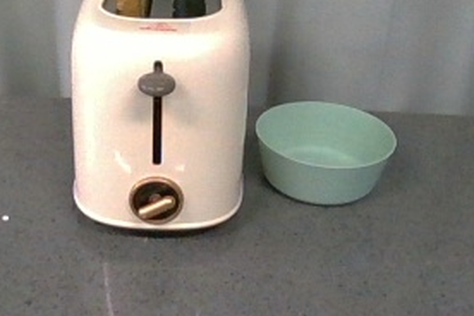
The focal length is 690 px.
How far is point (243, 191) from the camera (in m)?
0.601
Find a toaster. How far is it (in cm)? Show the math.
Location: (157, 78)
Edges: (72, 95), (246, 95)
Size in the image = 246 - 72 = 174 px
Physical size ≈ 12.1 cm
Depth = focal length · physical size / size in the image = 690 · 12.1 / 174 = 48.0 cm
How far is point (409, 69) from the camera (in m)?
0.729
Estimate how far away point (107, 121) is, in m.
0.477
